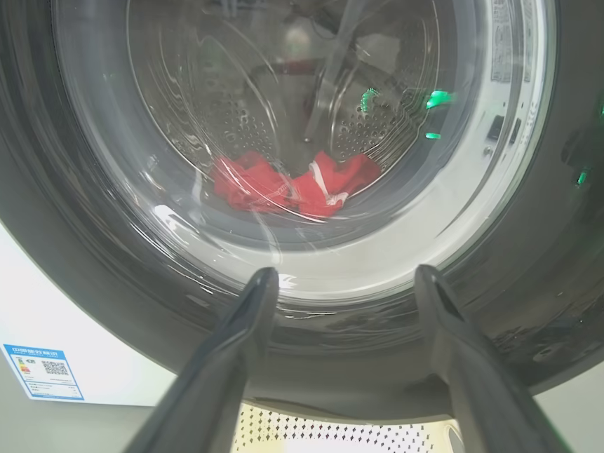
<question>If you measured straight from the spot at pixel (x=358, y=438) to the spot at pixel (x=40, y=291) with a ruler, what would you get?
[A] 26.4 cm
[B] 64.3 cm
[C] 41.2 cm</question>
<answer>C</answer>
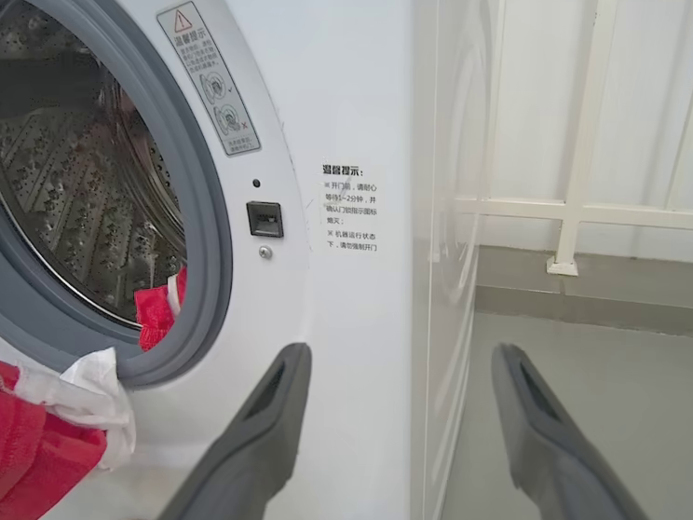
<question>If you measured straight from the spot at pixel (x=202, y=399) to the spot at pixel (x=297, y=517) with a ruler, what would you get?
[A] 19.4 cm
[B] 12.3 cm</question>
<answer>B</answer>
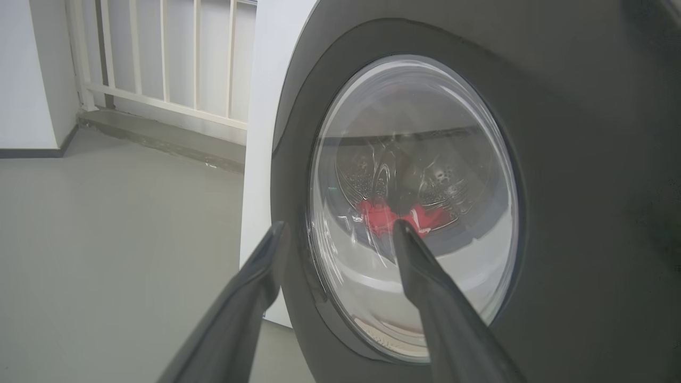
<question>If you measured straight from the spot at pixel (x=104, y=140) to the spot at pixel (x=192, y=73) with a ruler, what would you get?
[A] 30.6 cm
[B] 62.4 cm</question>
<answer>B</answer>
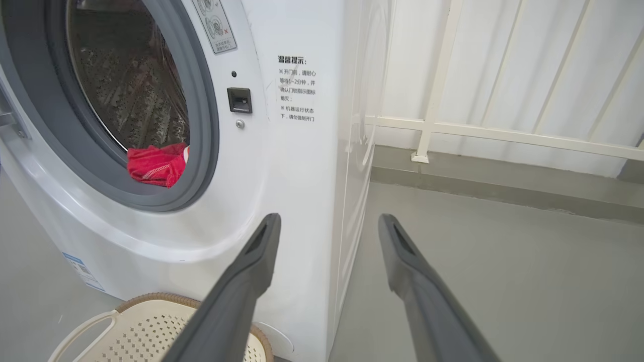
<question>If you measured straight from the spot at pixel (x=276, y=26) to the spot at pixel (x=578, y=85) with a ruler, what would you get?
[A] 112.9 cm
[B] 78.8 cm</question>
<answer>A</answer>
